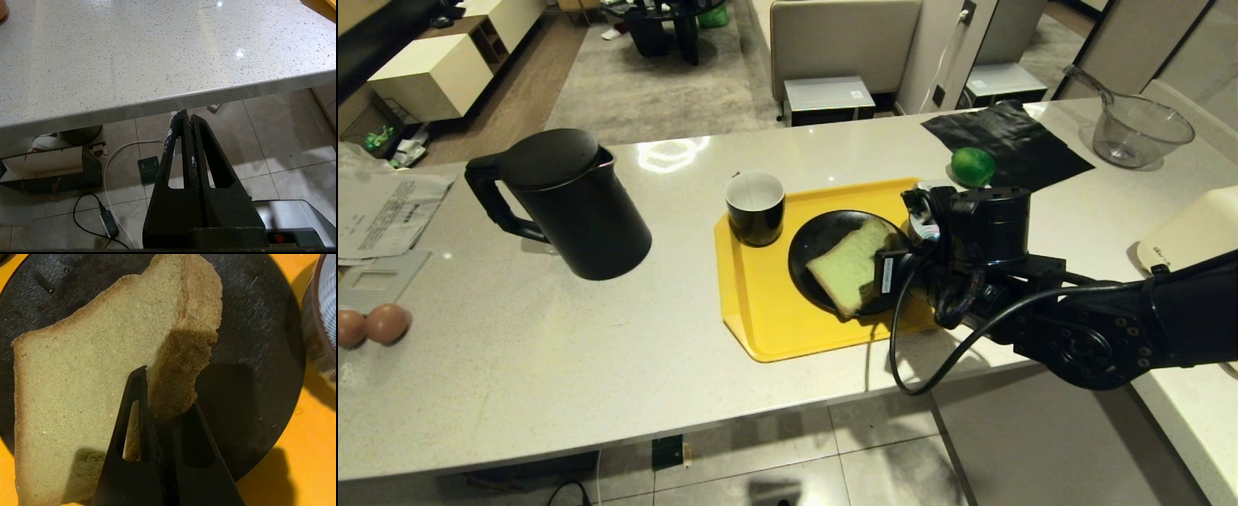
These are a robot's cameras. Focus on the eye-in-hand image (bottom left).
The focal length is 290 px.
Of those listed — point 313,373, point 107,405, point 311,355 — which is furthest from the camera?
point 313,373

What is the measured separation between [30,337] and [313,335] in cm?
14.1

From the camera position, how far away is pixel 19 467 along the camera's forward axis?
0.439 ft

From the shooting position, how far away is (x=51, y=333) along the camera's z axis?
0.14 m

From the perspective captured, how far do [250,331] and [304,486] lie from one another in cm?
9.5

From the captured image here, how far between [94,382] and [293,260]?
0.16 m

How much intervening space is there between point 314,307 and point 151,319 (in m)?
0.08

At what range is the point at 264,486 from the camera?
6.89 inches

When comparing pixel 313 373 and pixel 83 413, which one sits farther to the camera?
pixel 313 373

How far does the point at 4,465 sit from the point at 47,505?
6.5 cm

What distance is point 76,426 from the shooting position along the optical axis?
132 mm

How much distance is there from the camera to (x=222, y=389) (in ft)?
0.57

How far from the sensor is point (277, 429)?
168 millimetres

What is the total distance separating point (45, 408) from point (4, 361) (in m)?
0.07

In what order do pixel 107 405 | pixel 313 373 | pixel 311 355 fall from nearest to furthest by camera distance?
pixel 107 405, pixel 311 355, pixel 313 373

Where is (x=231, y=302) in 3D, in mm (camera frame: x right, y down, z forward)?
(37, -47, 184)

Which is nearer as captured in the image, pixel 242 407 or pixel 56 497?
pixel 56 497

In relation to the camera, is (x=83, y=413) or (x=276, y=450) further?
(x=276, y=450)

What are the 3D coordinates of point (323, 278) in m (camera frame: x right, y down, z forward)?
(0.078, -0.052, 0.162)

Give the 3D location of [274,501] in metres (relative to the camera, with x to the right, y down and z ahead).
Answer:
(0.060, 0.070, 0.173)

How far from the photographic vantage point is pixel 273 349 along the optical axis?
177 mm

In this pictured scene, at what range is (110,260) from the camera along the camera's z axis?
7.58 inches

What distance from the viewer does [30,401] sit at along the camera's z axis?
138 mm
